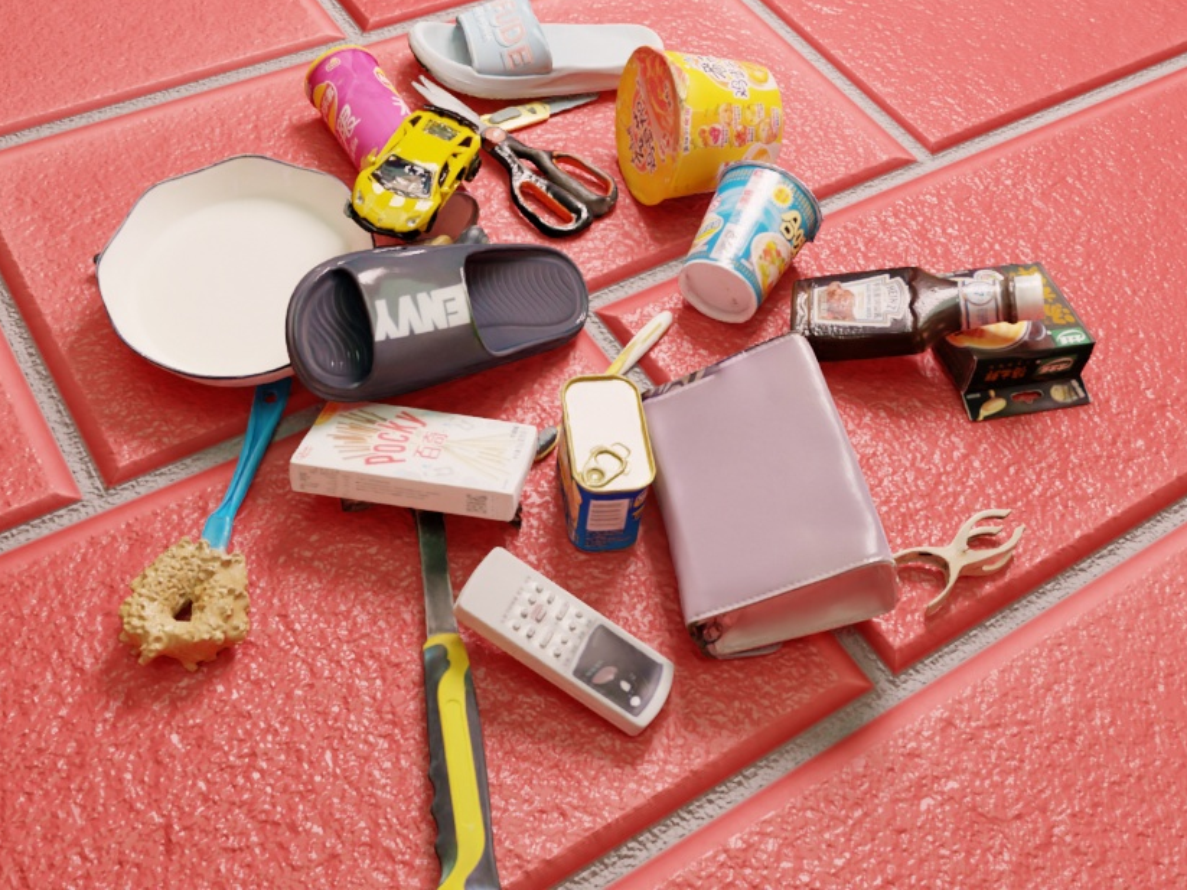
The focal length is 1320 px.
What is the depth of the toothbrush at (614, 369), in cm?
103.5
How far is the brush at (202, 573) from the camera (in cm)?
91.8
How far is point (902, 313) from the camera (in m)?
1.032
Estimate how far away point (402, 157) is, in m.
1.107
